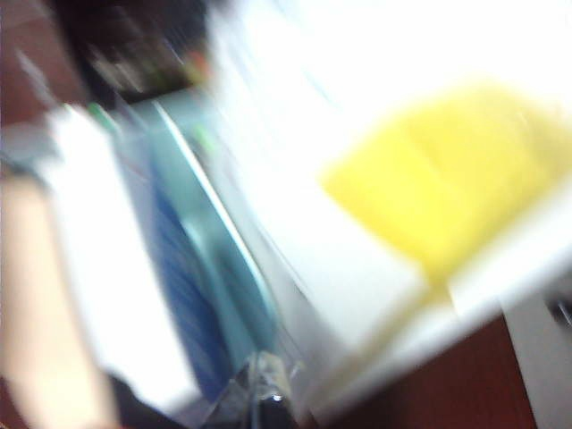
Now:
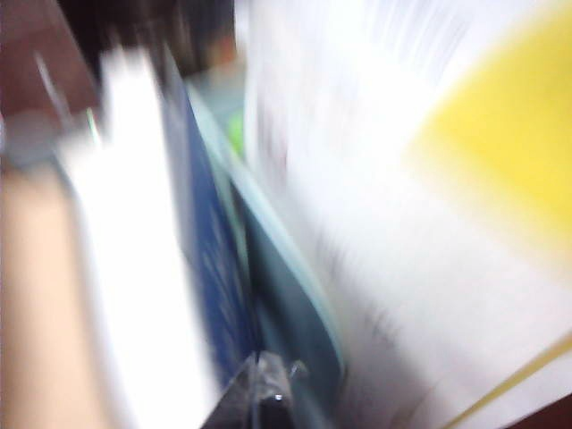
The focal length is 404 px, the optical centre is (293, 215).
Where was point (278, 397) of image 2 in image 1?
on the gripper
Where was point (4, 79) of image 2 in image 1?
out of view
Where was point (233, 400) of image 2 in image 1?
on the gripper
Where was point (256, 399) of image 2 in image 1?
on the gripper
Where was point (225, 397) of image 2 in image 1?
on the gripper
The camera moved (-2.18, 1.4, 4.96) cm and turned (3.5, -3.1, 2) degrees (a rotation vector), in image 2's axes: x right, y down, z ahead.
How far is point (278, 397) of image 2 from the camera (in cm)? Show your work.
Match in image 1: it moves with the camera, so can't triangulate
Depth: about 8.2 cm
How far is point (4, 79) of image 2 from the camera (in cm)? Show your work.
Match in image 1: out of view, so can't triangulate
Depth: about 58.3 cm
